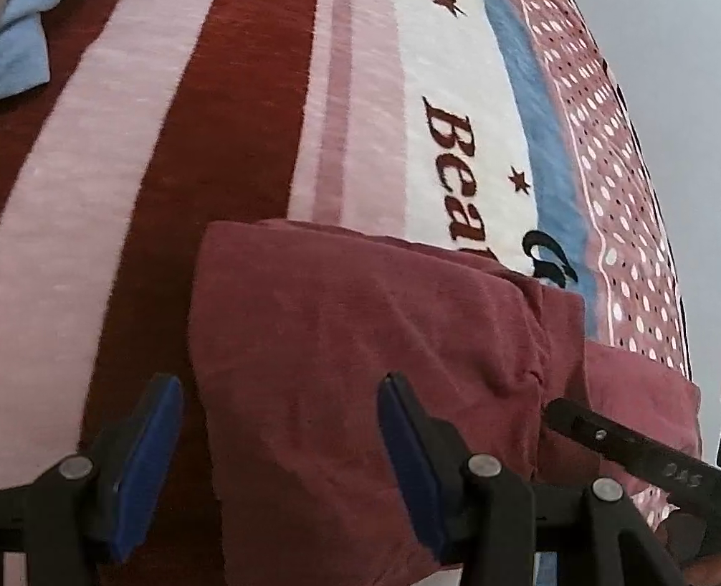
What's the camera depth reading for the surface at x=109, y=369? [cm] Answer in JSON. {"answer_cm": 15.4}
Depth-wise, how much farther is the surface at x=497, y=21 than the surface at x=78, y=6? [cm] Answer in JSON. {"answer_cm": 26.1}
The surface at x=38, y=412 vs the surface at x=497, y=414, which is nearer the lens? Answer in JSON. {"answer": "surface at x=38, y=412"}
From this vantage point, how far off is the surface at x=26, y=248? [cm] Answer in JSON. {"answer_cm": 14.5}
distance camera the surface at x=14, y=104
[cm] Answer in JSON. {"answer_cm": 15.4}
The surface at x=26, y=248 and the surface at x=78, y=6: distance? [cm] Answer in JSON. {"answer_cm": 16.8}
